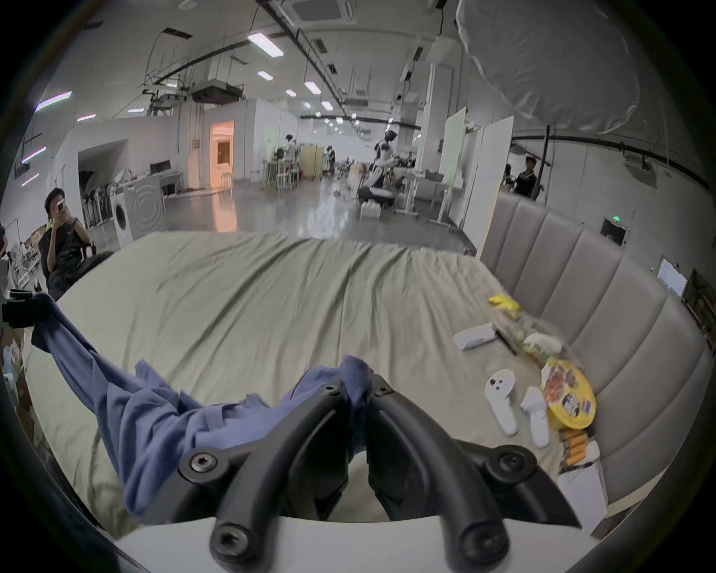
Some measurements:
Input: Which is closer to where the photo was taken from, the spot at pixel (440,419) or the spot at pixel (254,138)?
A: the spot at pixel (254,138) B: the spot at pixel (440,419)
Output: B
Input: What's the straight distance from the spot at pixel (418,164) over to the spot at pixel (440,419)?
A: 363.3 centimeters B: 577.1 centimeters C: 228.8 centimeters D: 916.6 centimeters
Output: B
Input: What's the distance to the spot at pixel (416,307) from the camera position?
A: 56.3 centimeters B: 37.4 centimeters
Output: A
Input: Give me the depth of the spot at pixel (330,148).
A: 271.5 centimeters B: 578.7 centimeters
Output: B
Input: What's the z-distance of the spot at pixel (418,164) from the camera?
A: 1230.2 centimeters B: 296.0 centimeters C: 765.1 centimeters D: 475.9 centimeters
Output: D
Input: distance from camera to the spot at pixel (497,419)?
A: 28.9 centimeters B: 110.7 centimeters C: 14.8 centimeters D: 56.6 centimeters
Output: A
